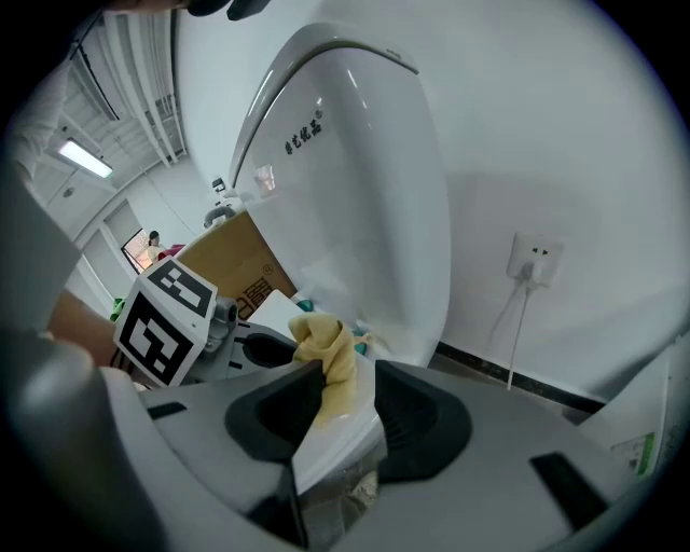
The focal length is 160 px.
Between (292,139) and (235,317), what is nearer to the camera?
(292,139)

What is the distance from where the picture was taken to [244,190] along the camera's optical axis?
244 mm

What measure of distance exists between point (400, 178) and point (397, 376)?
118 mm

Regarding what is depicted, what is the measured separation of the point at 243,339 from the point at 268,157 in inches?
7.35

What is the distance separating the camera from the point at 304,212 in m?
0.153

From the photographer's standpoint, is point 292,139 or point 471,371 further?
point 471,371

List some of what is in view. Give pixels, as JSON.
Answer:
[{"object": "wall socket", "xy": [537, 254]}, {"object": "thin white slab", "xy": [322, 454]}]

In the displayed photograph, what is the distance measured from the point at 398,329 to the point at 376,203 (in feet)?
0.451

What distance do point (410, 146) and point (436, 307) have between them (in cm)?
18.3

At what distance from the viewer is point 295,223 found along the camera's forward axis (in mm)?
182

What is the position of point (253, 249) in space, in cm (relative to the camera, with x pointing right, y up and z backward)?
(-27.9, 8.8, -44.4)

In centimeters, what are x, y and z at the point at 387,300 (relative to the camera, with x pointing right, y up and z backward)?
(3.9, -2.1, -15.4)

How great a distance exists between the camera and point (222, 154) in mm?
809

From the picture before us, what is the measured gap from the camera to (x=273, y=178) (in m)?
0.150

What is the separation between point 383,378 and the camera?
9.3 cm

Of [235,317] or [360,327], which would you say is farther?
[360,327]

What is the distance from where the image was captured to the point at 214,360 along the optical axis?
0.101 metres

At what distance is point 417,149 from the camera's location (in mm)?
98
